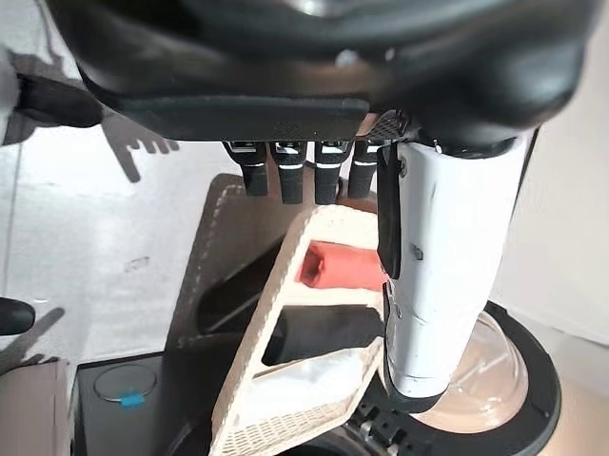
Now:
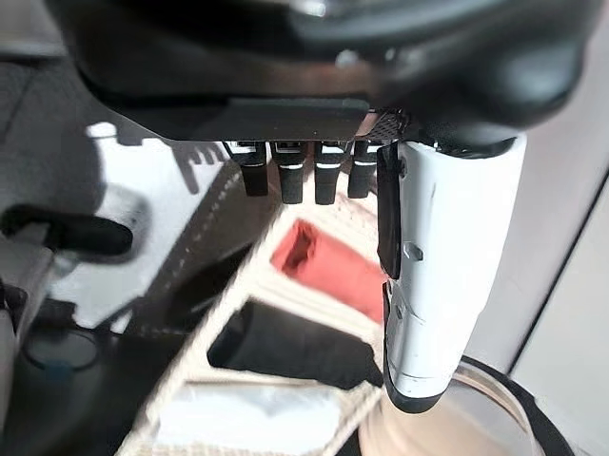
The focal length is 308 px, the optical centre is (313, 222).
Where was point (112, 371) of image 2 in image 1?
[173, 384]
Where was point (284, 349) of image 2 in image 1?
[315, 336]
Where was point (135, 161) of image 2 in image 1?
[132, 205]
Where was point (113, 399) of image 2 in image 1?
[185, 405]
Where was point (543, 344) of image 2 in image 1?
[510, 252]
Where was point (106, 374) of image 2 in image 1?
[169, 388]
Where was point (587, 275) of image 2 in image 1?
[538, 186]
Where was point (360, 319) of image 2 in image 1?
[363, 292]
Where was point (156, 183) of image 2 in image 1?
[156, 219]
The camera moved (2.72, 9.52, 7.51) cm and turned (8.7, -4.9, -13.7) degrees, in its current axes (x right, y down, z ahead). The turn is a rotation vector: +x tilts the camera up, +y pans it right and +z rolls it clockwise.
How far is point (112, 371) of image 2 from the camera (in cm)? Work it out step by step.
In image 1: (173, 384)
Lens distortion: small
Corrected for the turn = (173, 384) rotated by (-8.7, 4.9, 13.7) degrees = (152, 402)
Shift in x = 152 − 112 = 40 px
Pixels from centre = 152 − 313 = -161 px
Depth = (focal length × move right − pixels from centre × move ahead) / shift = (308 × 2.72 − (-161) × 7.51) / 40 = (837.76 − (-1209.11)) / 40 = 2046.87 / 40 = 51.2 cm
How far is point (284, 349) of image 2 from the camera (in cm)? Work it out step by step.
In image 1: (315, 336)
Lens distortion: small
Corrected for the turn = (315, 336) rotated by (-8.7, 4.9, 13.7) degrees = (307, 393)
Shift in y = 393 − 349 = 44 px
Pixels from centre = 393 − 222 = 171 px
Depth = (focal length × move down − pixels from centre × move ahead) / shift = (308 × 9.52 − 171 × 7.51) / 44 = (2932.16 − 1284.21) / 44 = 1647.95 / 44 = 37.5 cm
